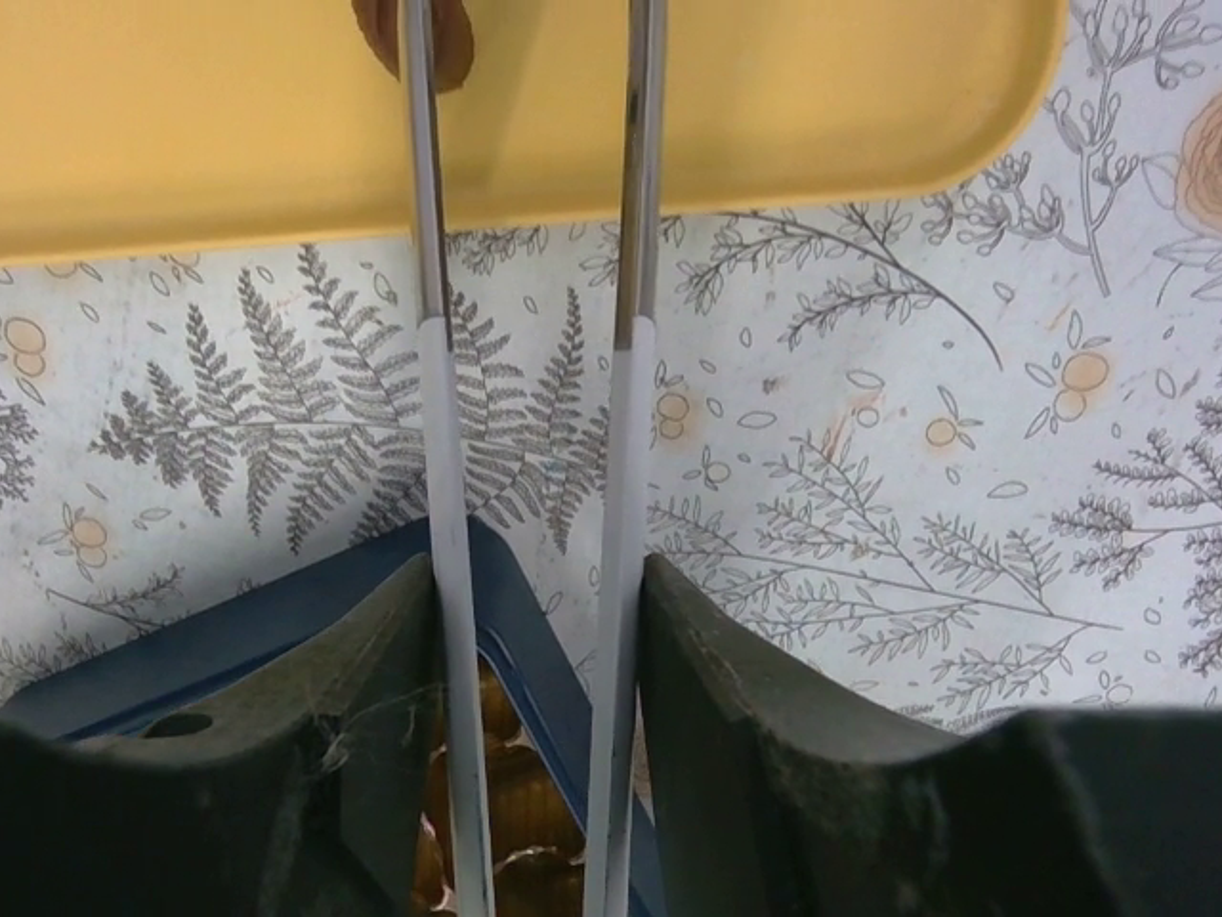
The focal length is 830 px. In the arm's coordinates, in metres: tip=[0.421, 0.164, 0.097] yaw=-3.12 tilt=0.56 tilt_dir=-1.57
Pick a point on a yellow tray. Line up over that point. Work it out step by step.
Yellow tray: at (8, 132)
Going straight down, the gripper lands at: (538, 430)
Offset right in the image ~ -0.134 m
Offset up in the image ~ 0.082 m
Image right, in the arm's axes = (cos(yaw), sin(yaw)) = (cos(-3.12), sin(-3.12)) = (-1.000, -0.022)
Image up, in the arm's axes = (-sin(yaw), cos(yaw)) = (0.022, -1.000)
Move = offset right * image right + offset up * image up = -0.134 * (-1.000, -0.022) + 0.082 * (0.022, -1.000) = (0.136, -0.079) m
Target = tip + move = (0.421, 0.164) + (0.136, -0.079) = (0.557, 0.085) m
Length of the move = sqrt(0.136**2 + (-0.079)**2) = 0.157 m
Lined up before moving (within 0.02 m)? 0.157 >= 0.02, so no
